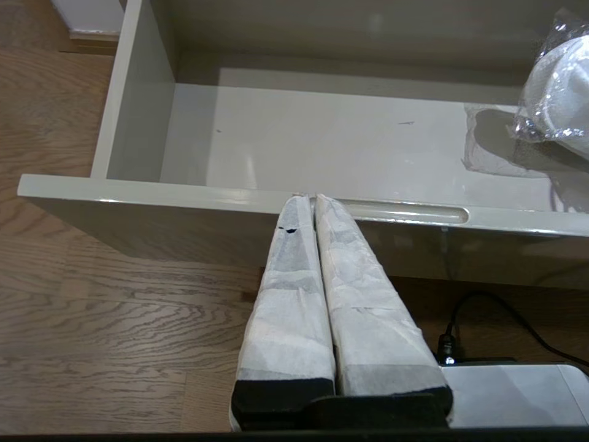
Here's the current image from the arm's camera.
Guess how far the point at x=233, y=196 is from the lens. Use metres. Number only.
0.311
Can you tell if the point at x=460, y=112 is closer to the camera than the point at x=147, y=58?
No
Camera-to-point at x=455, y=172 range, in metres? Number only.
0.560
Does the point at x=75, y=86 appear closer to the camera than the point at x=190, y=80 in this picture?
No
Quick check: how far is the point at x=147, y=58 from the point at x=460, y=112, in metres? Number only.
0.430
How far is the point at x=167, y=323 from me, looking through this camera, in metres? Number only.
0.861
